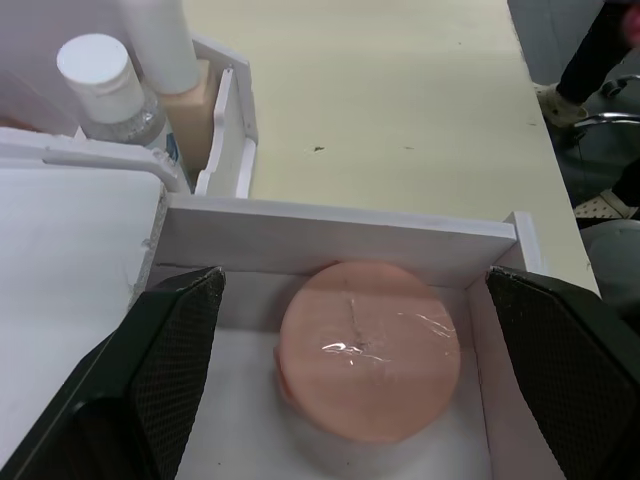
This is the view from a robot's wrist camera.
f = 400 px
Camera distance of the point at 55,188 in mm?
about 107 millimetres
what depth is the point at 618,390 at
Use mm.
about 58 millimetres
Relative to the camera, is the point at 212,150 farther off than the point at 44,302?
yes
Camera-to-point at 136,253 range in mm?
about 100 millimetres
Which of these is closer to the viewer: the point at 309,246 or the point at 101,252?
the point at 101,252
